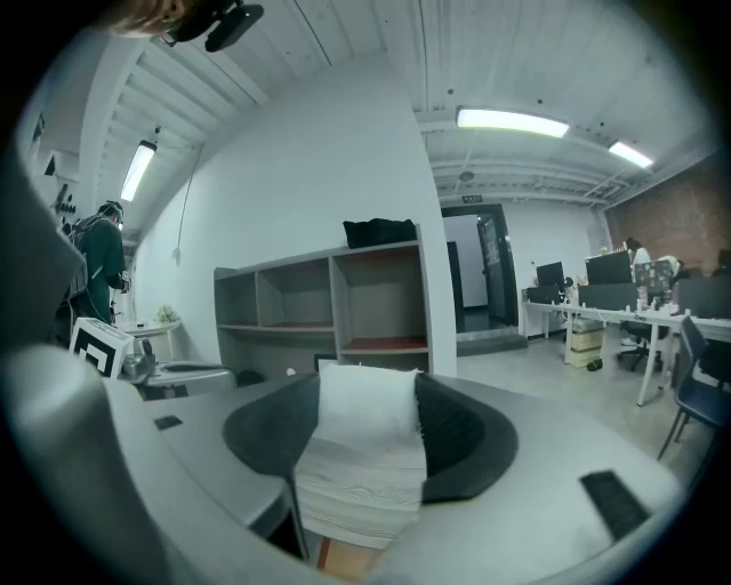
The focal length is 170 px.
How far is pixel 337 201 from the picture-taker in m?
0.62

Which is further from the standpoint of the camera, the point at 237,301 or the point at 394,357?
the point at 237,301

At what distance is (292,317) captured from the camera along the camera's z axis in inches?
26.13

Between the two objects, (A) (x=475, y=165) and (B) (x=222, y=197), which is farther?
(A) (x=475, y=165)

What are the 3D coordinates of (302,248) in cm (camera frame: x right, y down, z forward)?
(-25.7, -15.5, 65.6)

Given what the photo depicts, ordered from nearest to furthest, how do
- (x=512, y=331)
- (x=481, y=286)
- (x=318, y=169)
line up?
(x=318, y=169)
(x=512, y=331)
(x=481, y=286)

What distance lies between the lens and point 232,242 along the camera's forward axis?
0.78m

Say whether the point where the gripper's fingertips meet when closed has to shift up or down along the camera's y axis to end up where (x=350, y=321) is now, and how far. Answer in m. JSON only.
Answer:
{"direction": "down", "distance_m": 0.063}

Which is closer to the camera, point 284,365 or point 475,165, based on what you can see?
point 284,365

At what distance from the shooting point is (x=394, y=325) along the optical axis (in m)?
0.56

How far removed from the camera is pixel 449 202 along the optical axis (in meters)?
2.71

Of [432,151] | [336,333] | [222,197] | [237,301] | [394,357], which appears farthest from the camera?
[432,151]

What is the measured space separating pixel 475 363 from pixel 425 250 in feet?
8.35

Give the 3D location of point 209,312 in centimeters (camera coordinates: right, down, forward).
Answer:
(-95.8, 15.5, 83.2)

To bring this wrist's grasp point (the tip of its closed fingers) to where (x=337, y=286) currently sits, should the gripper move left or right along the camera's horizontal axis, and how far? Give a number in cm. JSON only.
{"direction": "left", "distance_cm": 7.9}

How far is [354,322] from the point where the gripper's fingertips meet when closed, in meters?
0.49

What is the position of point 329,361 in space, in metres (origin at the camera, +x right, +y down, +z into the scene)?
(-0.138, 0.279, 0.608)

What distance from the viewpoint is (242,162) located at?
2.644 feet

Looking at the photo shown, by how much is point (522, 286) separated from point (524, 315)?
55.9cm

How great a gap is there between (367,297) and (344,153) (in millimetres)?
614

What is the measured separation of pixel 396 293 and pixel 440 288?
0.464 ft

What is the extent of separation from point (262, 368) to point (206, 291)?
63.8 centimetres

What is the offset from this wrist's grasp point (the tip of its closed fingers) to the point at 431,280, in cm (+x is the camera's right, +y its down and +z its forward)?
(21.6, -7.5, 42.7)

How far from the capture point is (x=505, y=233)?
2.64 metres

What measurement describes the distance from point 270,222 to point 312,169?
305 mm

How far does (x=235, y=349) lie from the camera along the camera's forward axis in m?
0.69

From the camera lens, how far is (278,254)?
0.69 meters
